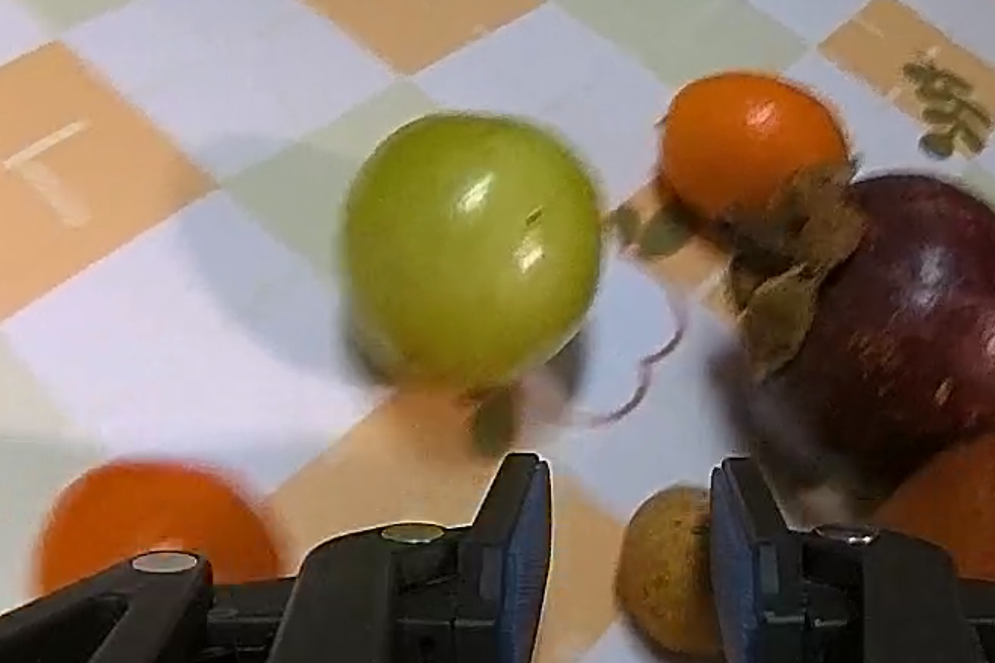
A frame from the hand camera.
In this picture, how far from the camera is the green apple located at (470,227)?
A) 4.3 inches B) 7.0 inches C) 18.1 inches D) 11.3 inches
B) 7.0 inches
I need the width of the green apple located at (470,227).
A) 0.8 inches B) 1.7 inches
B) 1.7 inches
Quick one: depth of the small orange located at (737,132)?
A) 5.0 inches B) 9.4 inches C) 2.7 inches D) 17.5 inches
B) 9.4 inches
